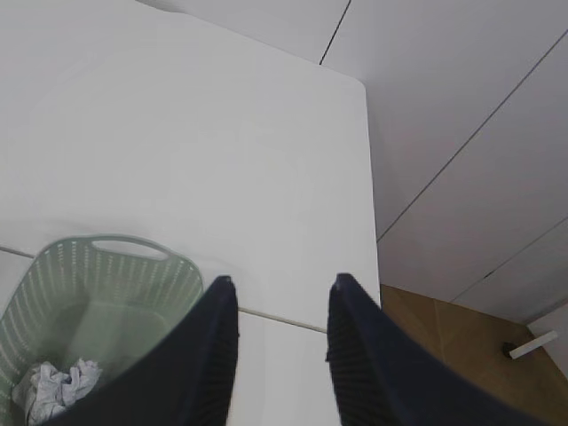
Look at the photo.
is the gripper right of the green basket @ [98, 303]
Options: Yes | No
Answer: Yes
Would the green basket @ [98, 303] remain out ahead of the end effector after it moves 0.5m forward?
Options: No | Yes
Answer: No
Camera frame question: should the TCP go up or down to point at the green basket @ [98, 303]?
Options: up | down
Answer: down
